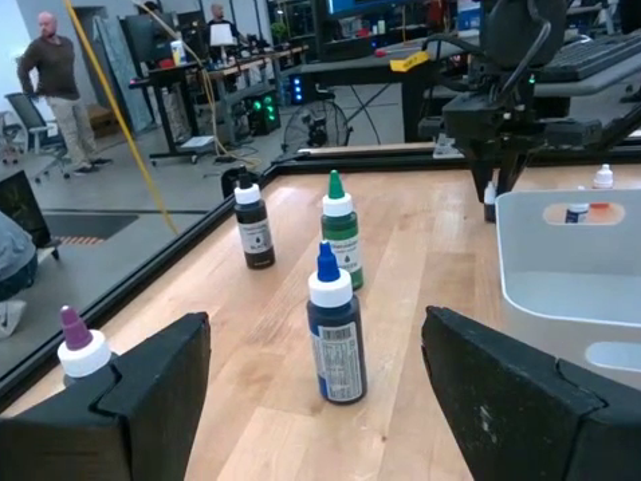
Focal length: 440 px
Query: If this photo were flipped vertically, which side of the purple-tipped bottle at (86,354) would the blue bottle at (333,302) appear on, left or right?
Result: Right.
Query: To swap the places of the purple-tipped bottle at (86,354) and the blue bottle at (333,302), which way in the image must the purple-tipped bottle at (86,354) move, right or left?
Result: Right.
